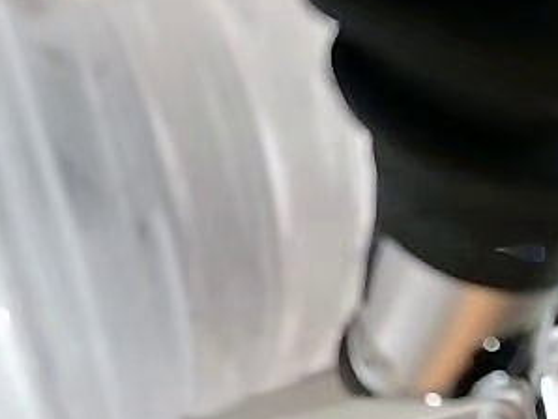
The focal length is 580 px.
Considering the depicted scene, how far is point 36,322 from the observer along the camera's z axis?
0.082 meters

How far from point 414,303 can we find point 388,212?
1.7 cm

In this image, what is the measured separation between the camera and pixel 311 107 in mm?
100

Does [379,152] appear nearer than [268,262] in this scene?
Yes

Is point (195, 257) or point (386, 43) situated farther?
point (195, 257)

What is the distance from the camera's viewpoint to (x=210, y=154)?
9.4 cm

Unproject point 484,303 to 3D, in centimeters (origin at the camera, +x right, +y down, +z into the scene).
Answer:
(2.5, 1.2, 7.7)

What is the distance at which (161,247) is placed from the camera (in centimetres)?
8.8

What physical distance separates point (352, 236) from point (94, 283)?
43 mm

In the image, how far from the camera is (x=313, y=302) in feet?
0.328

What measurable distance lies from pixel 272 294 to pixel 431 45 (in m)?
0.050

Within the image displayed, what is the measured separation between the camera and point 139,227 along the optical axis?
86 millimetres

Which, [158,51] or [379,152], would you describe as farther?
[158,51]

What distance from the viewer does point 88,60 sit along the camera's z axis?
9.7cm

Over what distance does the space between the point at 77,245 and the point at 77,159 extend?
13 millimetres

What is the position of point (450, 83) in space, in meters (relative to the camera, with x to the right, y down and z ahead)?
(0.016, -0.012, 0.060)

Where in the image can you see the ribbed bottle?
[38,251]

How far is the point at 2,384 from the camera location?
3.24 inches
